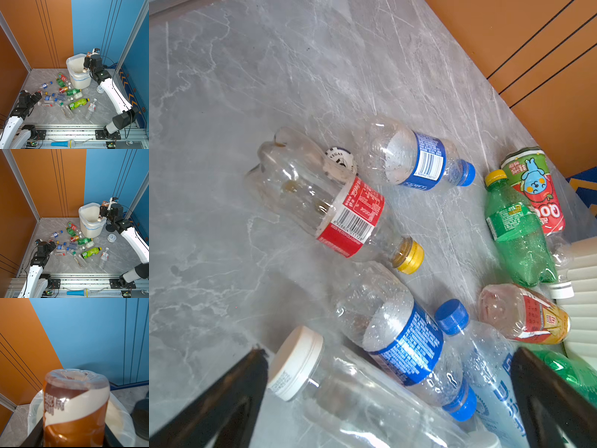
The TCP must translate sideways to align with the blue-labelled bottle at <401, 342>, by 1.0 cm right.
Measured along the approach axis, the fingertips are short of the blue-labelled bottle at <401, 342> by 7.2 cm.
